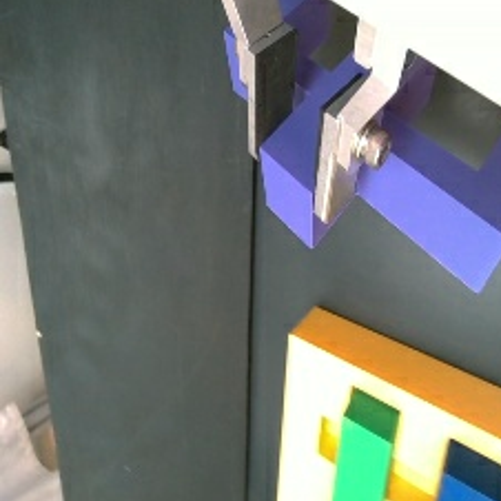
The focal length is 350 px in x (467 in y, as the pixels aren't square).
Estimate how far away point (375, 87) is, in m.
0.111
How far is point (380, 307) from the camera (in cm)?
31.1
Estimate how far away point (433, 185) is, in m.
0.143
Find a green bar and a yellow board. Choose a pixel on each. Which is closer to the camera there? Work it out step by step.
Green bar: pixel (369, 426), depth ≈ 24.9 cm
Yellow board: pixel (329, 355), depth ≈ 28.4 cm
Comparison: 24.9 < 28.4
Closer: green bar
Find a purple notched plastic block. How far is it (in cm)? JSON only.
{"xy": [464, 218], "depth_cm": 13.9}
